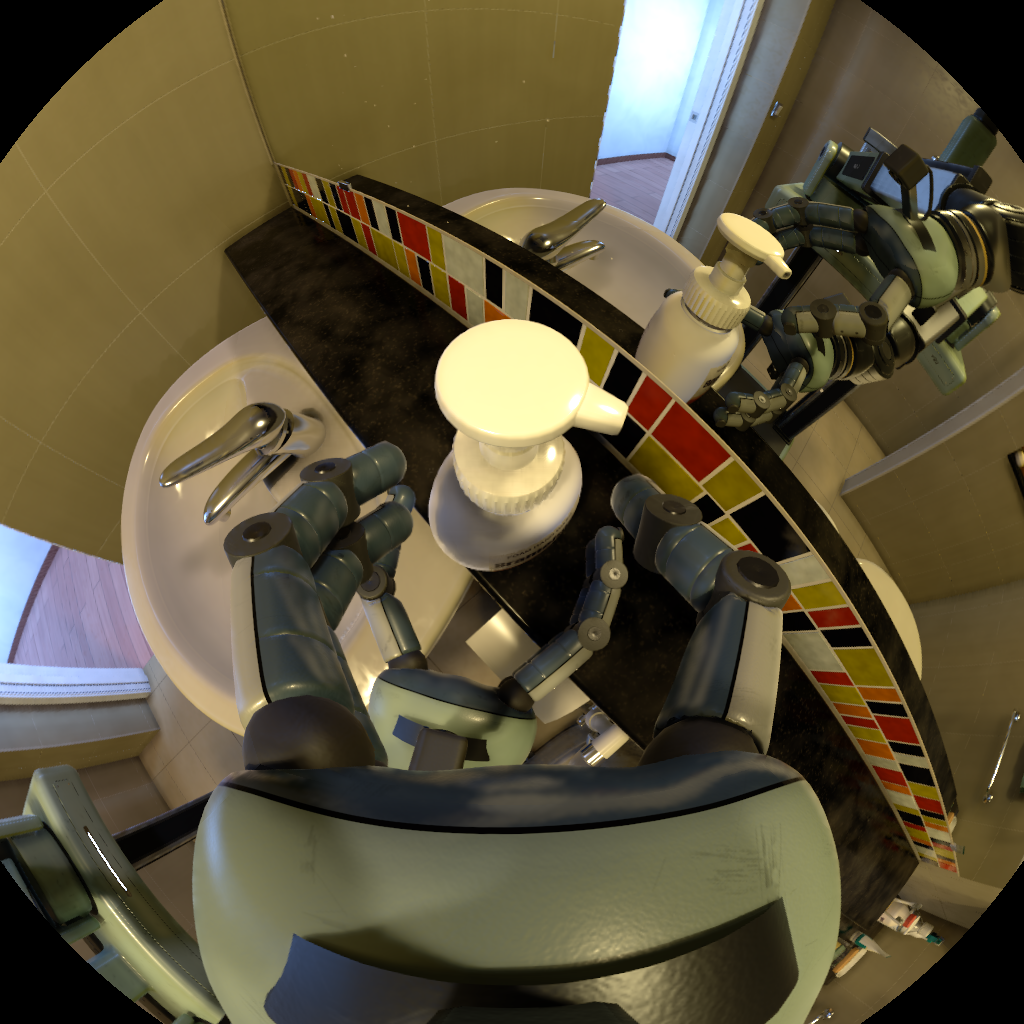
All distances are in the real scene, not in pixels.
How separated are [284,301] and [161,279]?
0.349 metres

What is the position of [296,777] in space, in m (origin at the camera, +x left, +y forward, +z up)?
(0.023, 0.028, -0.028)

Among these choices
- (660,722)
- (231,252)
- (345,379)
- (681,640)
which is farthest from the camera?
(231,252)

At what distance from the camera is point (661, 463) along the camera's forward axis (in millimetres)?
254

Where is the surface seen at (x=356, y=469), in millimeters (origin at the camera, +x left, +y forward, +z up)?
(46, 103, 12)

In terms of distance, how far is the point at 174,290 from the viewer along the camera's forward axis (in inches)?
14.87

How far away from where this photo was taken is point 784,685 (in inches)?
9.44

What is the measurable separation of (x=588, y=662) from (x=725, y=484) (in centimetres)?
15.3

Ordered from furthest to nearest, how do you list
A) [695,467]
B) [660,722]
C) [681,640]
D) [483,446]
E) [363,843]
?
1. [681,640]
2. [695,467]
3. [483,446]
4. [660,722]
5. [363,843]

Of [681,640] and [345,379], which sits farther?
[345,379]

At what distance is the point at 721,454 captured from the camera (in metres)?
0.198

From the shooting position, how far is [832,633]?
192 mm

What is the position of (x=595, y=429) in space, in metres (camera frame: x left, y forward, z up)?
(-0.025, 0.108, 0.025)

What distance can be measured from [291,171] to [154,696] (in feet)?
6.689

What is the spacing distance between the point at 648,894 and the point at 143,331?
841 millimetres

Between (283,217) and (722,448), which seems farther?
(283,217)

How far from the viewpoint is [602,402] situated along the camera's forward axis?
0.106m

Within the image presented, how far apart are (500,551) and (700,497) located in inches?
6.03

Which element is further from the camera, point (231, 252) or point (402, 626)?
point (231, 252)

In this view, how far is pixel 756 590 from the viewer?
7.1 cm

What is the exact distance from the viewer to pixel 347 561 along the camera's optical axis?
0.102 meters

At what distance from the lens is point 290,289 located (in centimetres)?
35.1

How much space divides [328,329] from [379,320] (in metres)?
0.058
